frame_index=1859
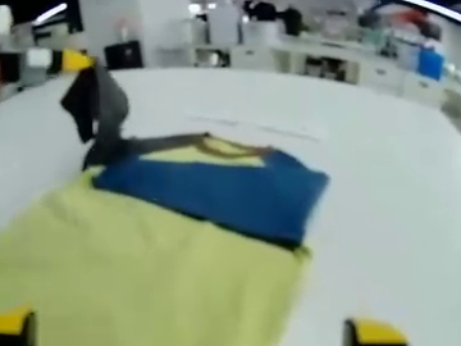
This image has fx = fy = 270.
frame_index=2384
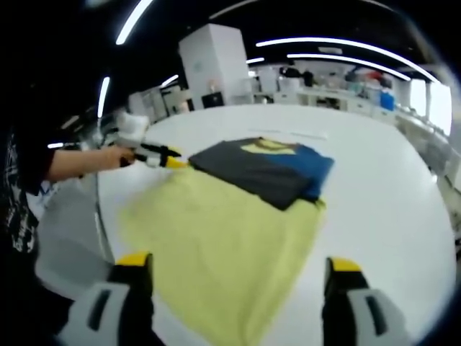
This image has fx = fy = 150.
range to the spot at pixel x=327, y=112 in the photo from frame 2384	67 centimeters
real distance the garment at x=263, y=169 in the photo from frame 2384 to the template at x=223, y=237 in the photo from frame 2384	17 centimeters
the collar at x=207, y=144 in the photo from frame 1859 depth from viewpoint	46 centimeters
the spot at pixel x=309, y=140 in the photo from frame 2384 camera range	40 centimeters
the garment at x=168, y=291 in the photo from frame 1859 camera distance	21 centimeters
